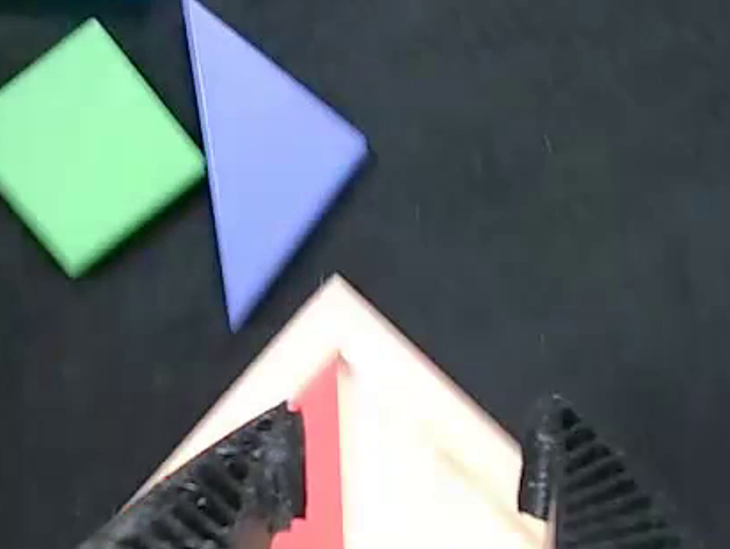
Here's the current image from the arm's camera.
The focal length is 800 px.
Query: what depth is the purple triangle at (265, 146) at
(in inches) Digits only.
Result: 7.1
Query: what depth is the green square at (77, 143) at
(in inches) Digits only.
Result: 6.7
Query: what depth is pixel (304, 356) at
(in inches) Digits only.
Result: 7.1
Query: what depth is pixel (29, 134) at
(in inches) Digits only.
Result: 6.6
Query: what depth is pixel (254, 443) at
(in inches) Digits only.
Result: 4.6
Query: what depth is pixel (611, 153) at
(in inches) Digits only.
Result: 7.7
